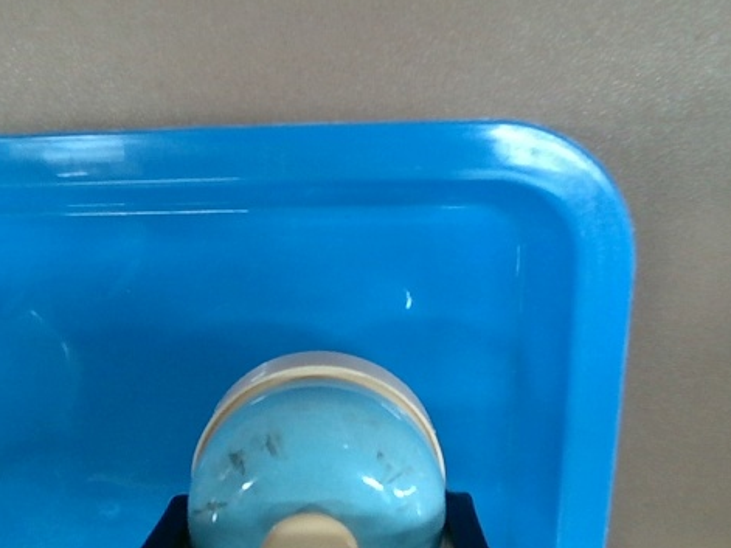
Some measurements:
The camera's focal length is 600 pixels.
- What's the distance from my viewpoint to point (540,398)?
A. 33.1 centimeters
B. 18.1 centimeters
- B
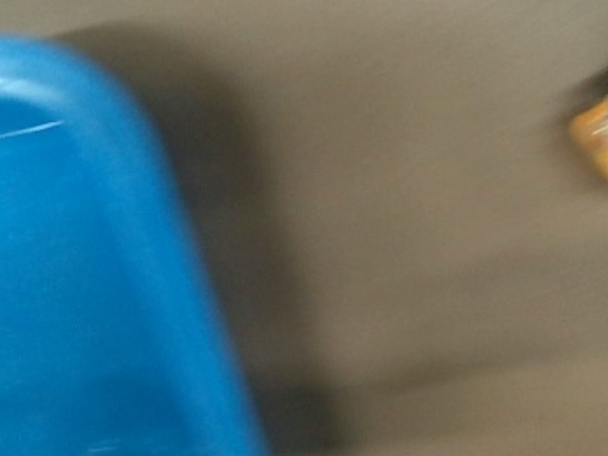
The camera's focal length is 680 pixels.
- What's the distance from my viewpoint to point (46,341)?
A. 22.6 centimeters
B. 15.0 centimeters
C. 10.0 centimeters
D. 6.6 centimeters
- A
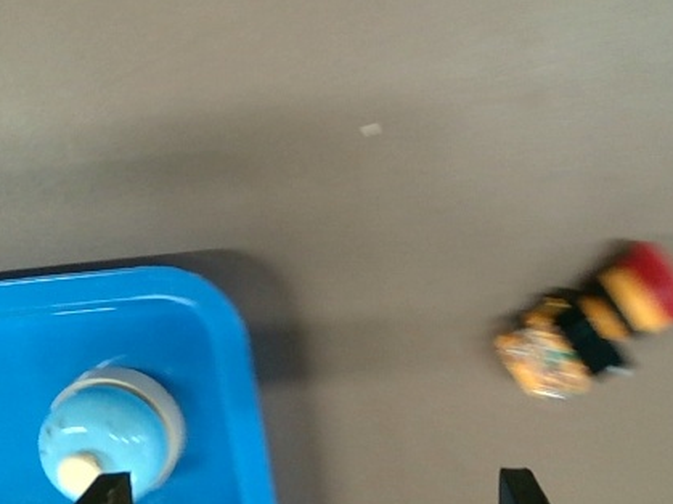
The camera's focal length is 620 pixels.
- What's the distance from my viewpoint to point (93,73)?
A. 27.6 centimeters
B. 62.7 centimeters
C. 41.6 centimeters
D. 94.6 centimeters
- A
